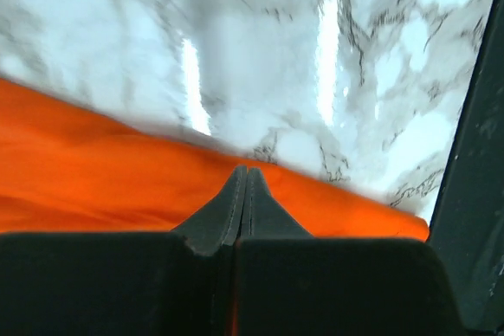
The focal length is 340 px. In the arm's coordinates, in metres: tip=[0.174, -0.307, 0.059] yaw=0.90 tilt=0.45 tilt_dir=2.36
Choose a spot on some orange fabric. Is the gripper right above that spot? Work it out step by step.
Orange fabric: pixel (67, 169)
Where the gripper would land: (247, 134)
Offset right in the image: about -0.095 m
Offset up in the image: about -0.011 m
Image right, in the arm's axes = (cos(yaw), sin(yaw)) = (cos(0.90), sin(0.90)) = (0.622, 0.783)
Image up, in the arm's axes = (-sin(yaw), cos(yaw)) = (-0.783, 0.622)
Move = offset right * image right + offset up * image up = -0.095 * (0.622, 0.783) + (-0.011) * (-0.783, 0.622) = (-0.050, -0.081) m
Target = tip + move = (0.174, -0.307) + (-0.050, -0.081) = (0.124, -0.388) m
Length of the move = sqrt((-0.050)^2 + (-0.081)^2) = 0.095 m
Lined up (within 0.02 m)? 0.095 >= 0.02, so no
